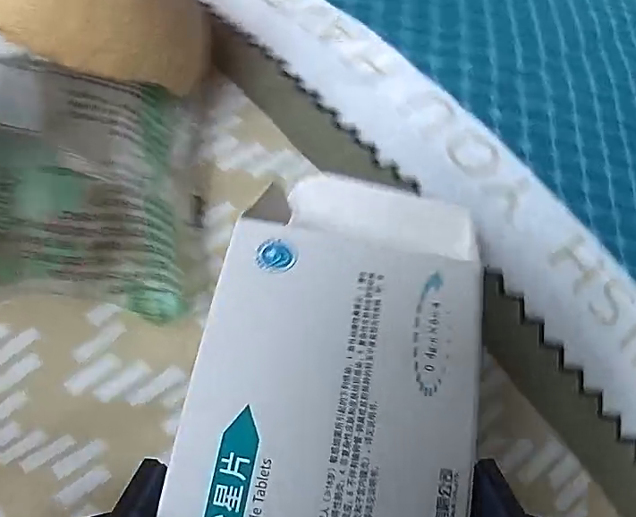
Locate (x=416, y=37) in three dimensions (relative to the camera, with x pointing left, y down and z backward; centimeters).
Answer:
(-3.9, -8.9, -20.4)

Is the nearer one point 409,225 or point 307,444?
point 307,444

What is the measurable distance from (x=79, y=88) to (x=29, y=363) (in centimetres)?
7.4

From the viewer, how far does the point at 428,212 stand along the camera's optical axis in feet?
0.477

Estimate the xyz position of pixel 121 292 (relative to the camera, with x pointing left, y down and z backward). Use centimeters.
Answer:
(5.3, 0.8, -14.2)

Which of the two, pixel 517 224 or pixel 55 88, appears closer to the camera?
pixel 55 88

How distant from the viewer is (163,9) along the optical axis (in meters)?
0.137

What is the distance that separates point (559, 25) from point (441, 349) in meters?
0.190

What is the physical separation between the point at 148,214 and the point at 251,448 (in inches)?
2.92

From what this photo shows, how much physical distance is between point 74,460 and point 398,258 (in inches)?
3.74

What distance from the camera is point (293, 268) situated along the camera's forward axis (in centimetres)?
12.3

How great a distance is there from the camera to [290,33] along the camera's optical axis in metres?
0.198

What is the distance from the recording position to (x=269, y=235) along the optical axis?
0.421 feet

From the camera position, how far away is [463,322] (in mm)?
119

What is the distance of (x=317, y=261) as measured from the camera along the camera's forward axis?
0.125m

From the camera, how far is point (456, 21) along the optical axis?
0.212m

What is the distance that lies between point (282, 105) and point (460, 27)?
8.9 centimetres

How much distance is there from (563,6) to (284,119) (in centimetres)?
16.4

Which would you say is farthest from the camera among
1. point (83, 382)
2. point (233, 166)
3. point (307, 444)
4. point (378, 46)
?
point (378, 46)

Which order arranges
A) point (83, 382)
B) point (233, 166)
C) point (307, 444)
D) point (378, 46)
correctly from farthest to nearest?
point (378, 46)
point (233, 166)
point (83, 382)
point (307, 444)

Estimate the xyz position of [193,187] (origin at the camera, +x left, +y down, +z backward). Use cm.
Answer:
(3.7, -2.2, -16.2)

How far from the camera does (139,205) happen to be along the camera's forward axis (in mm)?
142
